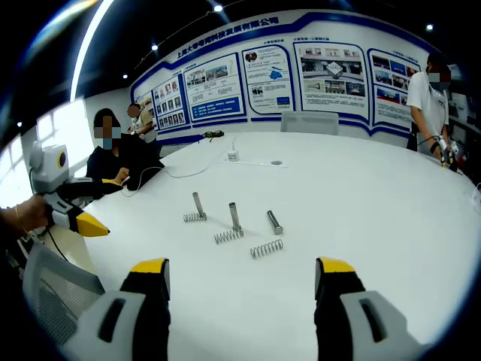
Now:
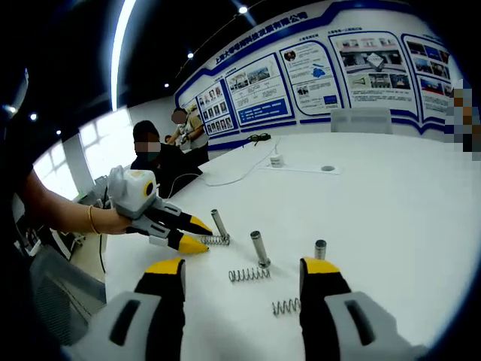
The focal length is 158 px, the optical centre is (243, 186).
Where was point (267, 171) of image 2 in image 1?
[225, 164]
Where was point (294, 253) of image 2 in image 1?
[257, 219]
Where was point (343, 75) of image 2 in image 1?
[300, 79]
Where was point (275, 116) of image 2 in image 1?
[227, 113]
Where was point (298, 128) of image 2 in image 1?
[249, 125]
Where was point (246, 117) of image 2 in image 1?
[198, 113]
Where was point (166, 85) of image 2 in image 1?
[124, 76]
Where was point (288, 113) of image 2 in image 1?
[241, 111]
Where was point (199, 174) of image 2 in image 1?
[162, 167]
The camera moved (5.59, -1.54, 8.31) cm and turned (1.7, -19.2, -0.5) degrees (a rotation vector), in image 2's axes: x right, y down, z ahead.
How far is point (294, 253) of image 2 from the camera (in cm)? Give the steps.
Match in image 1: (257, 219)
Lens distortion: too large to triangulate
Estimated depth ≈ 19.6 cm
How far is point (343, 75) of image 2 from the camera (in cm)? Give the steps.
Match in image 1: (300, 79)
Lens distortion: too large to triangulate
Estimated depth ≈ 125.7 cm
